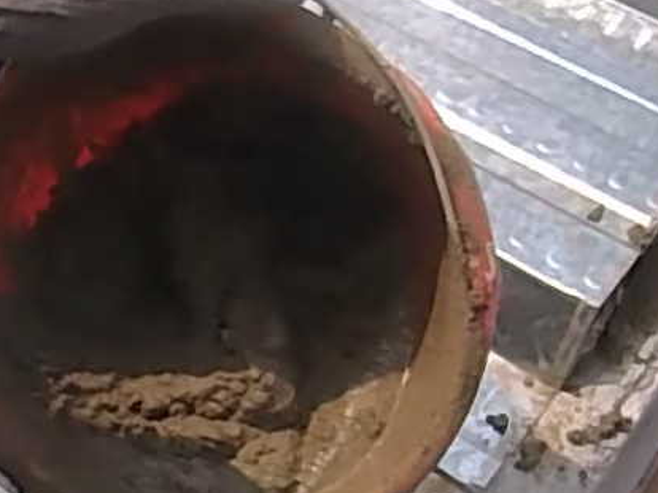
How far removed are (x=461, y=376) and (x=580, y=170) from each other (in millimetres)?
234

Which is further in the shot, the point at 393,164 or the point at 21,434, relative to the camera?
the point at 393,164

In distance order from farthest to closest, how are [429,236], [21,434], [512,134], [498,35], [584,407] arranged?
[498,35]
[512,134]
[584,407]
[429,236]
[21,434]

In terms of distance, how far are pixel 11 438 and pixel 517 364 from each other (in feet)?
0.941

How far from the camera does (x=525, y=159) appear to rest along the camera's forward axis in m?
0.615

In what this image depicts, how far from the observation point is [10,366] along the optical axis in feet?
1.498

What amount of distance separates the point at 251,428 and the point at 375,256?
116mm

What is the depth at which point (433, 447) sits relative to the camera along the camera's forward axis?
0.425 m

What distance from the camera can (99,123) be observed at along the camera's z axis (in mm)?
502

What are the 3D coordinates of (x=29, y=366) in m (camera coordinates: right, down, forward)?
(-0.138, 0.056, 0.460)

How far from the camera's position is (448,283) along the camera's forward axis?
1.409 feet

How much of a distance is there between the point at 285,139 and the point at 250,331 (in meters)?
0.115

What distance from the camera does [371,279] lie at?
0.512 metres

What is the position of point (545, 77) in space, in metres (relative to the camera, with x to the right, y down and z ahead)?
(0.162, -0.126, 0.727)

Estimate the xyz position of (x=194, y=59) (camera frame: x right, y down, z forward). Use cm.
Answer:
(-6.2, -8.6, 47.4)

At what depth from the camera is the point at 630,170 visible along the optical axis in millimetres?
599

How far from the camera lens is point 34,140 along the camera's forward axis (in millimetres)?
472

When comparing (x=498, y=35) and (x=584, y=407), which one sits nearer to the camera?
(x=584, y=407)

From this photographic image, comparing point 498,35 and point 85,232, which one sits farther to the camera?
point 498,35

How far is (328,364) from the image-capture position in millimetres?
497

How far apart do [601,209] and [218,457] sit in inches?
11.15

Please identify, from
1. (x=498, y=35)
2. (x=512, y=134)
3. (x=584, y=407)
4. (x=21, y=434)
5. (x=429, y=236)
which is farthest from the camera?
(x=498, y=35)

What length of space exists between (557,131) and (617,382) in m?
0.168
